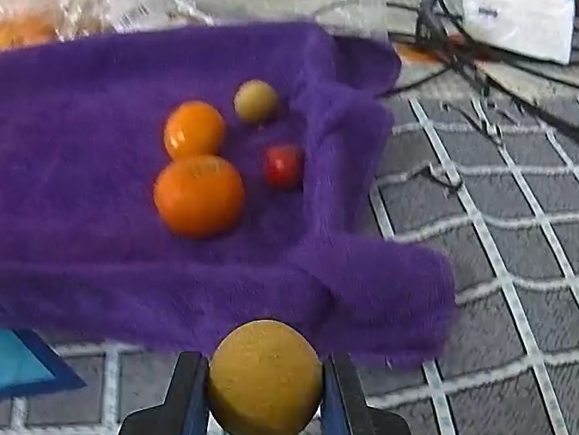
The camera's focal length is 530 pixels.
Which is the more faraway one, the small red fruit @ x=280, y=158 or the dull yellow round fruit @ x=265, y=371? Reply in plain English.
Of the small red fruit @ x=280, y=158 and the dull yellow round fruit @ x=265, y=371, the more distant from the viewpoint is the small red fruit.
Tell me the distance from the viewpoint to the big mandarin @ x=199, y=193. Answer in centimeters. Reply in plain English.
The big mandarin @ x=199, y=193 sits 23.6 centimeters from the camera.
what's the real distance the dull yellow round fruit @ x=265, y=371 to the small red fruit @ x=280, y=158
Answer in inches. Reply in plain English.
The estimated distance from the small red fruit @ x=280, y=158 to the dull yellow round fruit @ x=265, y=371 is 6.6 inches.
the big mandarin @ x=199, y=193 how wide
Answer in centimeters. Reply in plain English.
The true width of the big mandarin @ x=199, y=193 is 4.2 centimeters.
